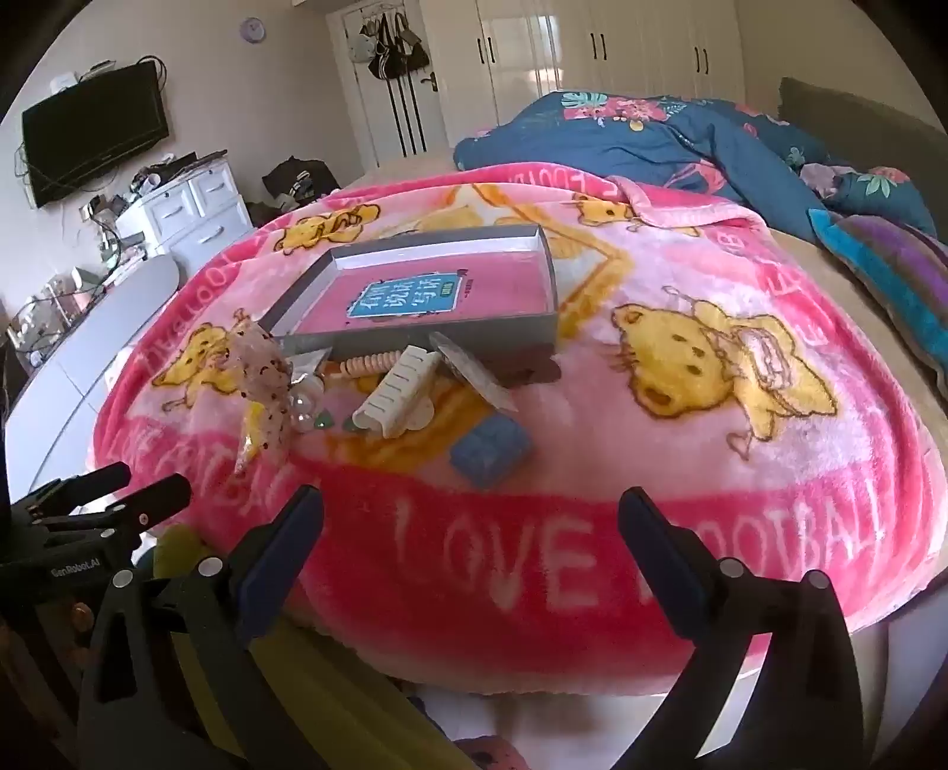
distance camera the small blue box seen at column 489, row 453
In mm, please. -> I'd say 208 millimetres.
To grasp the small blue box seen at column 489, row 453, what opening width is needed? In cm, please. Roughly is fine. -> Best guess: 4 centimetres.
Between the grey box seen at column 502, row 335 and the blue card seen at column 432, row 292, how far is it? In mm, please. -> roughly 141 millimetres
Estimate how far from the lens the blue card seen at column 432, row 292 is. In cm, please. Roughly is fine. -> The camera is 40 centimetres from the blue card seen at column 432, row 292.
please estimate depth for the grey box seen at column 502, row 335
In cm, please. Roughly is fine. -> Looks like 29 centimetres.
